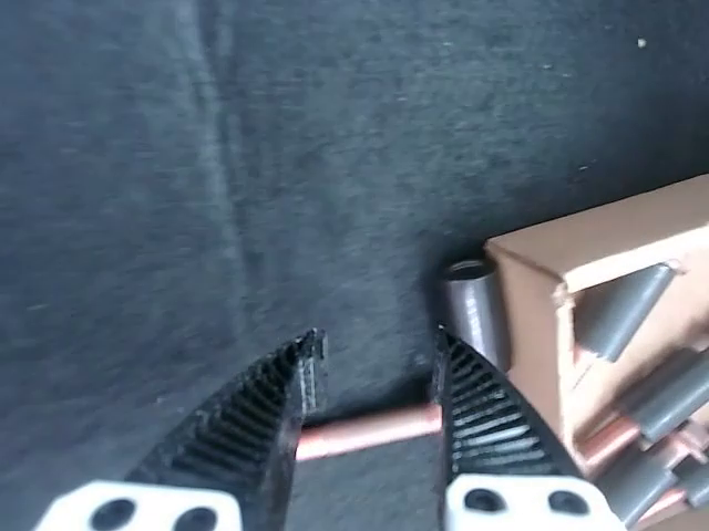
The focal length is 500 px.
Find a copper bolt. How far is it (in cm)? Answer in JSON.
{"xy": [371, 429], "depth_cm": 18.4}
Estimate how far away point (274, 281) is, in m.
0.165
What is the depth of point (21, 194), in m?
0.138
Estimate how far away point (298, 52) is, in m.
0.149
